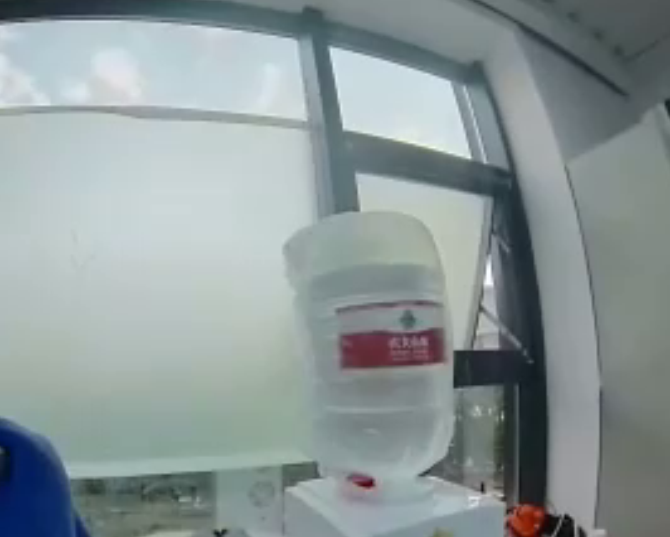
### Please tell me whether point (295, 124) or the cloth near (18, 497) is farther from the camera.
Point (295, 124) is farther.

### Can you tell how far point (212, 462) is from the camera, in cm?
Somewhere near 98.6 centimetres.

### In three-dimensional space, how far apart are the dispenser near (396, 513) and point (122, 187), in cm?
Straight line: 114.9 centimetres.

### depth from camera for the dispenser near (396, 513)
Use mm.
Somewhere near 497 millimetres.

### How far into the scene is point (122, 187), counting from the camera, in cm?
Looks like 108.7 centimetres.

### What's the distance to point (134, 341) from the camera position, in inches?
Close to 38.6 inches.

